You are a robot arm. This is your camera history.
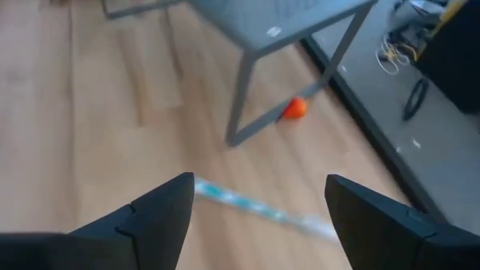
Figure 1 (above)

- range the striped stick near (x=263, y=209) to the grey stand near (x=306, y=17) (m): 0.206
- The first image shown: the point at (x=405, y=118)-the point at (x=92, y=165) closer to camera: point at (x=92, y=165)
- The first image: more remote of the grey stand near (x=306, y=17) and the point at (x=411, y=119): point at (x=411, y=119)
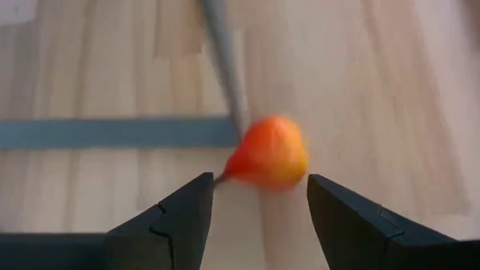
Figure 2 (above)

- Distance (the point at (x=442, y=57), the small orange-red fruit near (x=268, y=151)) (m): 0.103
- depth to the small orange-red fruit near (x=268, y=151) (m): 0.113
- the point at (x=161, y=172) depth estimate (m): 0.125
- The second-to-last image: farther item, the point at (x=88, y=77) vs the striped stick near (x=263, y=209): point at (x=88, y=77)
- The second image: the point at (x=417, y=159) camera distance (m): 0.119
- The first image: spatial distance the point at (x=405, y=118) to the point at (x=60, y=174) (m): 2.002
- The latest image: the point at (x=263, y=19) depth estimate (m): 0.140
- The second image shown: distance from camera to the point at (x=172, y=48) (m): 0.139
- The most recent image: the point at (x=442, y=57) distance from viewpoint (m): 0.129
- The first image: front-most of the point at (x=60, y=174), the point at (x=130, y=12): point at (x=60, y=174)
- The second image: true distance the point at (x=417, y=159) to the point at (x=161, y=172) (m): 0.121
